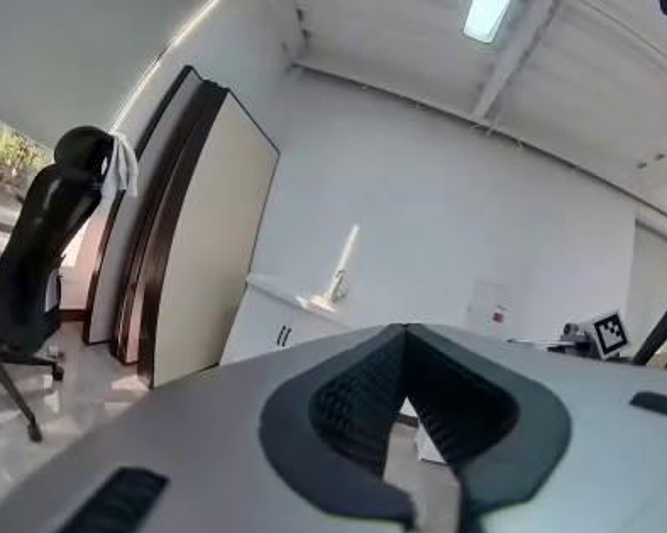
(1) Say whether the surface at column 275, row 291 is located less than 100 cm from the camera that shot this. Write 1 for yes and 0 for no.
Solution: 0
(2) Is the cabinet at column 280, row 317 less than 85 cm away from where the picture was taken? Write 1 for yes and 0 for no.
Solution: 0
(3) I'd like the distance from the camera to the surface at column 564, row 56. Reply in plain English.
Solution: I'd estimate 90 cm.
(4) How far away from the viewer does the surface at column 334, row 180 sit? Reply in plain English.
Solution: The camera is 227 cm from the surface at column 334, row 180.
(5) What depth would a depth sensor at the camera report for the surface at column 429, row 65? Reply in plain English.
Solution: I'd estimate 172 cm.
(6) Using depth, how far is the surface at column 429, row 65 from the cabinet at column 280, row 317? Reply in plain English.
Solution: Best guess: 243 cm.
